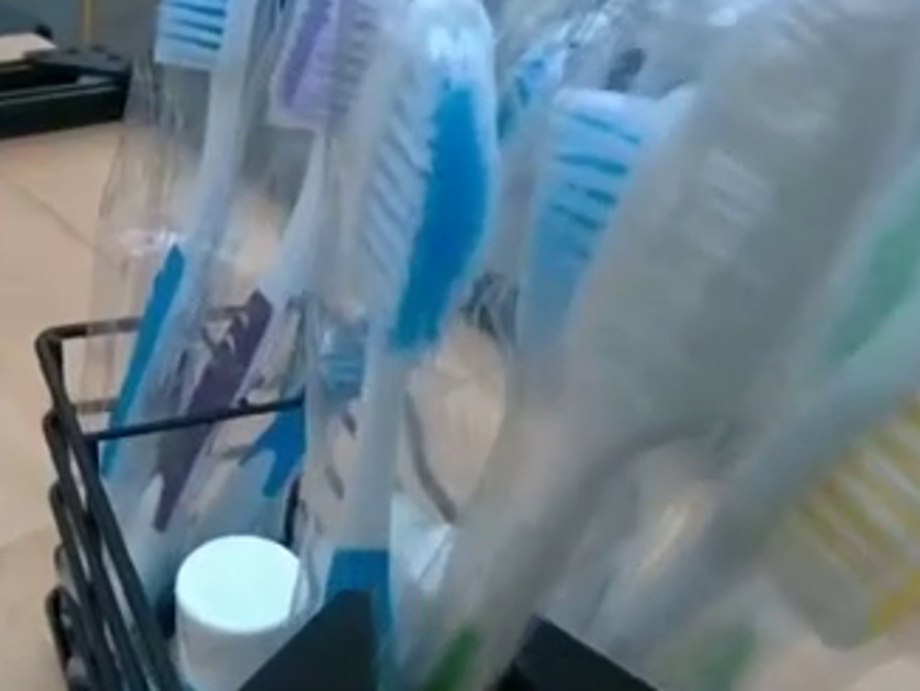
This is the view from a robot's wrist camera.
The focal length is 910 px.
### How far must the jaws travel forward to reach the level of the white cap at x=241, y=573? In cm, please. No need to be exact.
Roughly 4 centimeters.

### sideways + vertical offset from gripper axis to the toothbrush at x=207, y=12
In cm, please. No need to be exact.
The gripper should go 3 centimeters to the left and 8 centimeters up.

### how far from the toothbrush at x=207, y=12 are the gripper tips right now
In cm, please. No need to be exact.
Around 12 centimeters, I'd say.

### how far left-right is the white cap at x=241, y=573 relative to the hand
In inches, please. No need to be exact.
Around 1 inch left.

